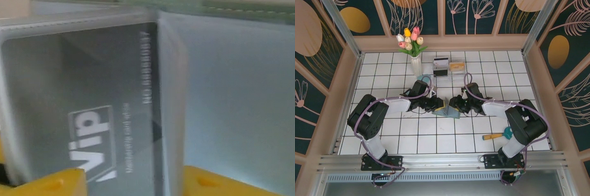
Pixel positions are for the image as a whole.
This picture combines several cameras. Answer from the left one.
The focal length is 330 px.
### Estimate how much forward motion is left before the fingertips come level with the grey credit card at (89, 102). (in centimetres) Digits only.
1.3

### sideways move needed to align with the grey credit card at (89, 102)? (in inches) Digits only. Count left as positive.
0.5

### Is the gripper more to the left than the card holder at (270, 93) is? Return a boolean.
True

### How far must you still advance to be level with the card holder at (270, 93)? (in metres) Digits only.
0.010

